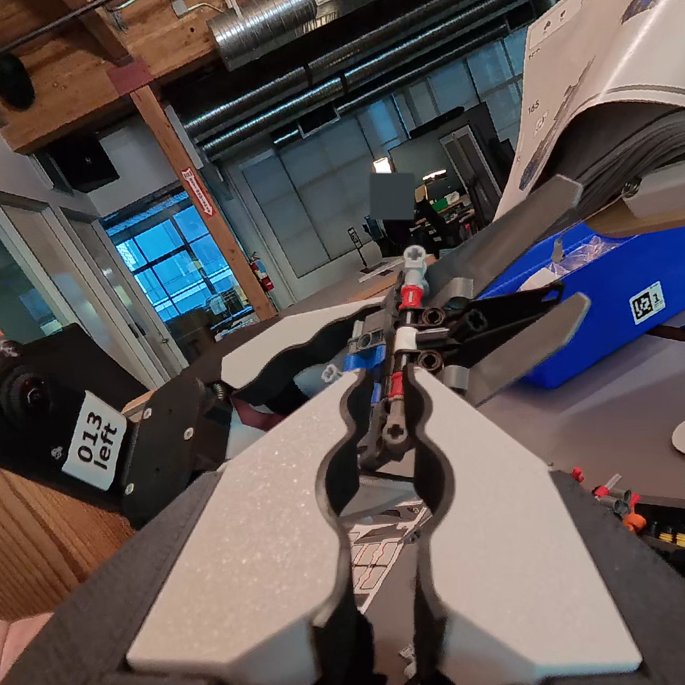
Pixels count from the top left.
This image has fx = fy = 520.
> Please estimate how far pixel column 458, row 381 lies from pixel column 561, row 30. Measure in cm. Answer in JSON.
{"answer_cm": 40.0}
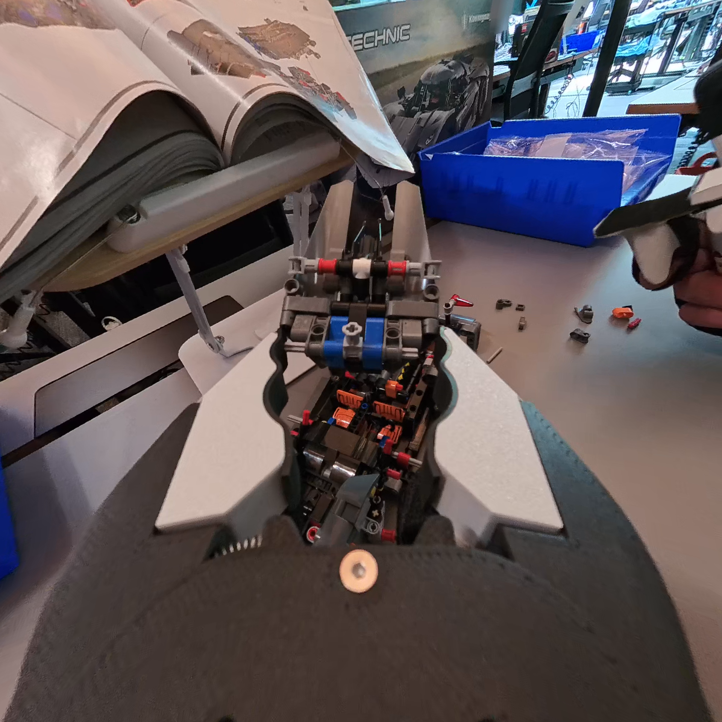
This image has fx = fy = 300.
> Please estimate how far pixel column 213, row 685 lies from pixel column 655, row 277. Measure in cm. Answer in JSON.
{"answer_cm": 31.5}
